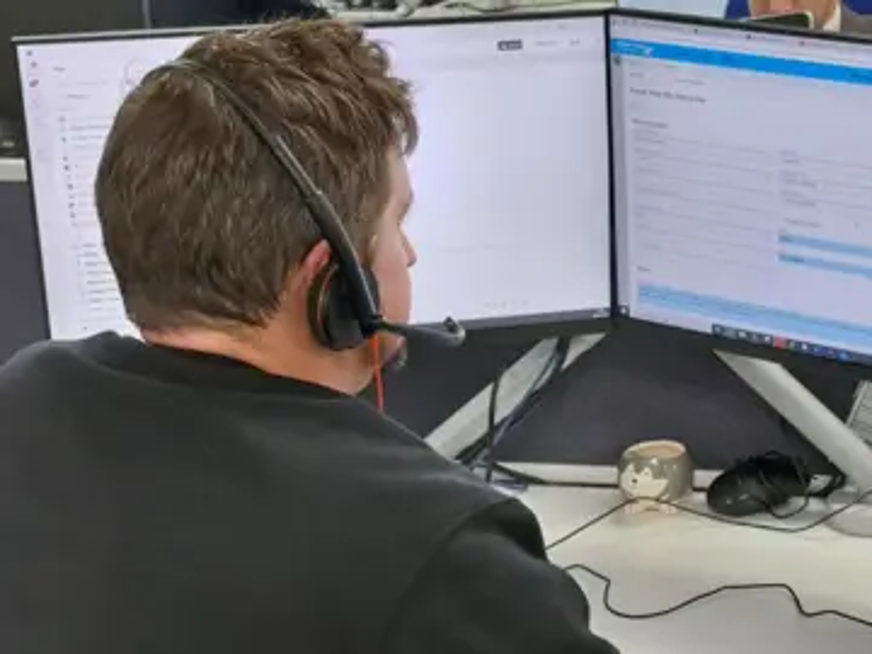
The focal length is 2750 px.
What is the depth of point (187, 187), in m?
1.741
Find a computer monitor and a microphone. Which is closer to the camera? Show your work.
Computer monitor: pixel (463, 168), depth ≈ 228.6 cm
Microphone: pixel (429, 333), depth ≈ 198.0 cm
Depths: 198.0 < 228.6
Closer: microphone
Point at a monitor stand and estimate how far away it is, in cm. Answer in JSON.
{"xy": [836, 451], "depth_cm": 235.9}
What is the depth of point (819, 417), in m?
2.360
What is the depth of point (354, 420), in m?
1.747
